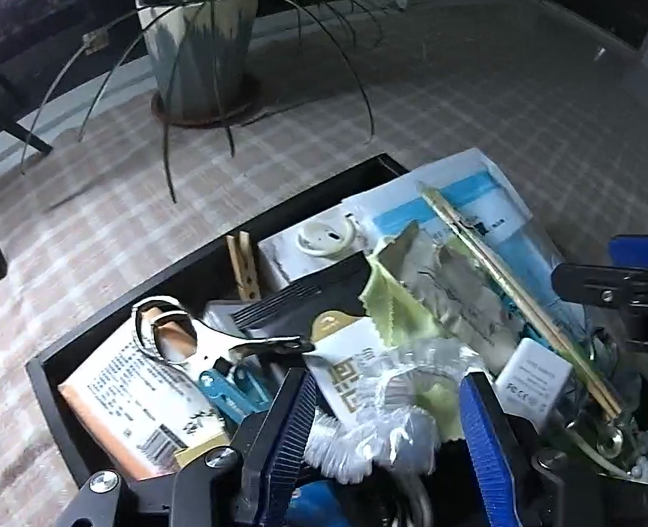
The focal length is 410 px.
Q1. Is it the case that the spot at pixel 269,192 is closer to the camera than the black container at 73,350?
A1. no

Q2. How far into the scene is the spot at pixel 531,178, counting from the camera in cm?
A2. Its depth is about 49.0 centimetres.

Q3. How far is the spot at pixel 577,129 from where the picture was taken in cm?
A3. That's 58.9 centimetres.

Q4. How far into the scene is the spot at pixel 97,181, counting from the camera in cm?
A4. Roughly 43.5 centimetres from the viewpoint.

Q5. Which would the camera see as farther away: the spot at pixel 224,202 or the spot at pixel 318,243?
A5. It would be the spot at pixel 224,202.

Q6. If I'm looking through this camera, how far away is the spot at pixel 644,173 in cm?
A6. The spot at pixel 644,173 sits about 54.7 centimetres away.

